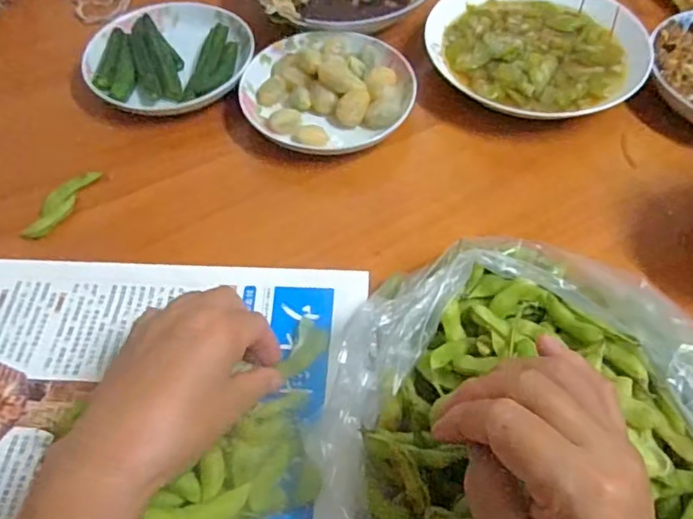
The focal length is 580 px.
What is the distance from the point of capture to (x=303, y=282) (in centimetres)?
42.7

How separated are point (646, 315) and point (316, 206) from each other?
262 mm

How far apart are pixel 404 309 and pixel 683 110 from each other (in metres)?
0.34

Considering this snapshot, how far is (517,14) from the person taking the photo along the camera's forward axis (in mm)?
583

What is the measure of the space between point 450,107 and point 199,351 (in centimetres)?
34.3

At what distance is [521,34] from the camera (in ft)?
1.86

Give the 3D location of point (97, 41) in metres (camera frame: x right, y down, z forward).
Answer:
(-0.239, -0.210, 0.575)

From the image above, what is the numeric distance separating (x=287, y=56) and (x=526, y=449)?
17.21 inches

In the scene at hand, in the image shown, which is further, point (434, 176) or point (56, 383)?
point (434, 176)

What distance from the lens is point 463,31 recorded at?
1.866ft

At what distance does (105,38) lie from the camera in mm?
579

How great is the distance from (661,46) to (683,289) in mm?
259

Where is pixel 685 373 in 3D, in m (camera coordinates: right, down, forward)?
(0.194, 0.066, 0.325)

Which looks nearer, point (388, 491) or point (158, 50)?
point (388, 491)

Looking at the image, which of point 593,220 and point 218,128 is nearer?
point 593,220

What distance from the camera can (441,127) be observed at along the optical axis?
1.715 feet

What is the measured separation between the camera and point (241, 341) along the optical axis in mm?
330

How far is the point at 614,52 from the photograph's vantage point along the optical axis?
544 mm

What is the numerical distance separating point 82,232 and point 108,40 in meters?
0.22

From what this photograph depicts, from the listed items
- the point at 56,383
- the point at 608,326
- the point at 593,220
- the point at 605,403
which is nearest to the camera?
the point at 605,403

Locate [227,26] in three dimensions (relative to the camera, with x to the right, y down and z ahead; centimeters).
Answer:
(-12.0, -23.6, 59.5)

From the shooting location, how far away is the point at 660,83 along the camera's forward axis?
51.8 centimetres

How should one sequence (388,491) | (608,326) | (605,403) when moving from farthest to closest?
(608,326), (388,491), (605,403)
